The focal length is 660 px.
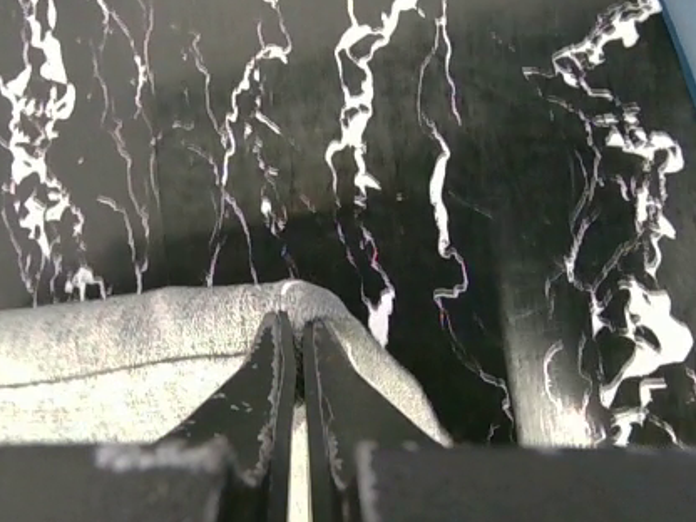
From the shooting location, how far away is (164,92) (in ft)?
1.185

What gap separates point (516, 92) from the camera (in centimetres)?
30.2

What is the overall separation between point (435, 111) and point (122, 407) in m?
0.196

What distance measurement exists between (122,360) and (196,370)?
0.084 ft

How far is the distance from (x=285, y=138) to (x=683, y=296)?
201 mm

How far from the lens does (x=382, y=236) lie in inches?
13.07

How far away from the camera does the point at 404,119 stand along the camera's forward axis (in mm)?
320

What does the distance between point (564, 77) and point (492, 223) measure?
2.84 inches

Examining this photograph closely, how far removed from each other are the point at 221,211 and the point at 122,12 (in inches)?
5.08

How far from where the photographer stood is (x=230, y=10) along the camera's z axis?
0.341 meters

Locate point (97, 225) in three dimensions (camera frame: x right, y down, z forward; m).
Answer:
(-0.152, -0.022, 0.388)

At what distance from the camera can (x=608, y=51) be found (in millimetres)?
287

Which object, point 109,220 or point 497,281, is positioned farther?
point 109,220

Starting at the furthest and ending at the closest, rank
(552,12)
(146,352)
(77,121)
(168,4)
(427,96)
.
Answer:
(77,121) → (168,4) → (427,96) → (552,12) → (146,352)

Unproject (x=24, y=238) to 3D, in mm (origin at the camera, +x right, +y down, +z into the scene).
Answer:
(-209, -14, 409)

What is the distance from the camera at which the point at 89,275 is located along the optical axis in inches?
15.58

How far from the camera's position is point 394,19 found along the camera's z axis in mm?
314

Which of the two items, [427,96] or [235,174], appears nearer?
[427,96]

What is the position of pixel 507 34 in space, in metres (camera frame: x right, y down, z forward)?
(0.072, -0.103, 0.299)

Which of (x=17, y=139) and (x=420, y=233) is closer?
(x=420, y=233)

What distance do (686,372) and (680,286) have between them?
0.038m

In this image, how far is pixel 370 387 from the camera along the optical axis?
9.8 centimetres

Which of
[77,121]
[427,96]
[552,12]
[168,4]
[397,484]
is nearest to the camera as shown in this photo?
[397,484]
